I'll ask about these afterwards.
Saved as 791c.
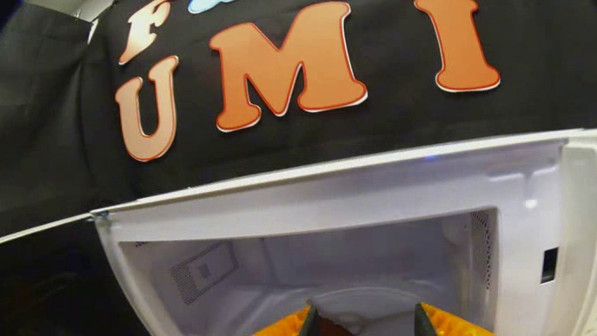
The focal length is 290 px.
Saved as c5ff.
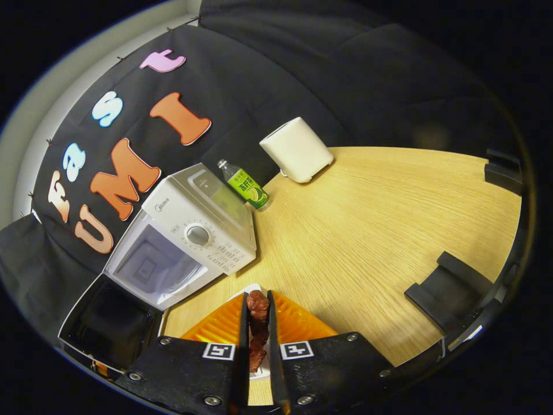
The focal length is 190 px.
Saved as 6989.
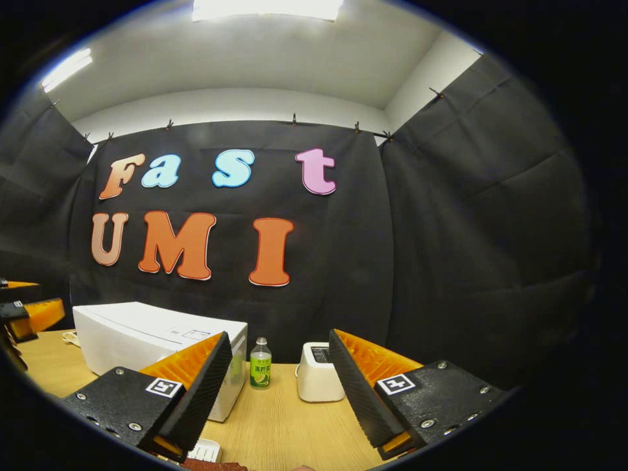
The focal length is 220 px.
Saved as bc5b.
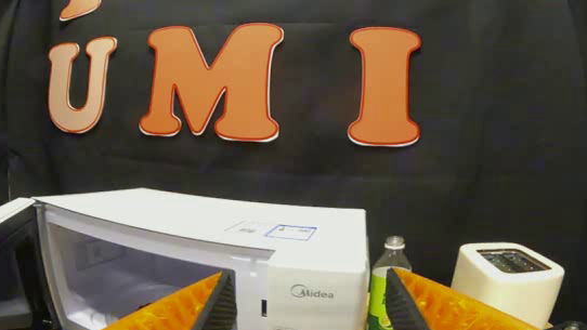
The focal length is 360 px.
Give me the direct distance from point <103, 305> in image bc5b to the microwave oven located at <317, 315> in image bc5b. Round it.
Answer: 38 centimetres.
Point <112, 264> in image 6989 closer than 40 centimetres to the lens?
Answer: No.
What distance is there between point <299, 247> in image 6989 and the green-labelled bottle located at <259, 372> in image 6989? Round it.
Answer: 52 centimetres.
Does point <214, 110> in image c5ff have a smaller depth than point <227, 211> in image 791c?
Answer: No.
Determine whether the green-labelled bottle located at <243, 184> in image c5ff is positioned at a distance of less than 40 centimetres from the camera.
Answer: No.
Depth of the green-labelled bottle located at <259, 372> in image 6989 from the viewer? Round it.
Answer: 46 centimetres.
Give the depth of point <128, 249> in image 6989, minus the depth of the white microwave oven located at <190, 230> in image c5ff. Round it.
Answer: 33 centimetres.
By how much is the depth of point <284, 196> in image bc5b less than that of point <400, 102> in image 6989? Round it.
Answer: 89 centimetres.
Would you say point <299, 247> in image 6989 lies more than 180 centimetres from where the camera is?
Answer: No.
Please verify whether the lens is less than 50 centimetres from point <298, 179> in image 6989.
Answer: No.
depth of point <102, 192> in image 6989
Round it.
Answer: 61 centimetres.
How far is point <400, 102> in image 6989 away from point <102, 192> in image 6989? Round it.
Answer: 263 centimetres.
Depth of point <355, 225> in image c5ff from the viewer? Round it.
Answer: 27 centimetres.
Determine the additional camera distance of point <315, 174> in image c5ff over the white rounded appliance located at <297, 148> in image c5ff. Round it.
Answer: 9 centimetres.
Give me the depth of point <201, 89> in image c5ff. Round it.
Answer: 56 centimetres.
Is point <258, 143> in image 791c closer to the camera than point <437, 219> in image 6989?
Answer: Yes.
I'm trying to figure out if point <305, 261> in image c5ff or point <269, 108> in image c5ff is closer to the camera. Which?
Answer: Point <305, 261> in image c5ff.
